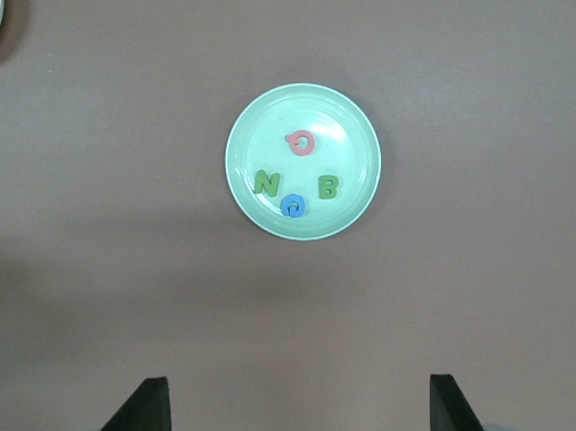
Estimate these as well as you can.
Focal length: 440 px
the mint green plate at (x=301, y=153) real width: 197 millimetres
